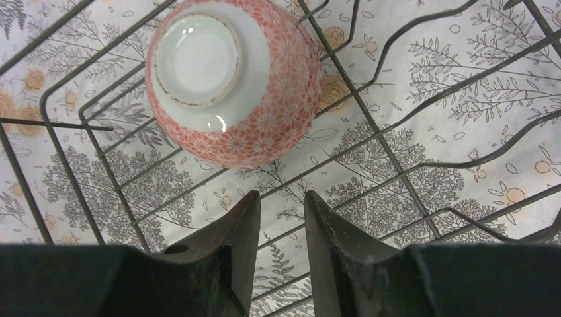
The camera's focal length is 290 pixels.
camera depth of the point at (501, 212)	7 inches
the point at (163, 195) distance to camera	9 inches
farther object (the point at (494, 159) | the point at (244, 46))	the point at (494, 159)
the point at (356, 14) observed depth	8 inches
the point at (468, 49) z-depth	8 inches
measured depth of the point at (262, 59)	6 inches
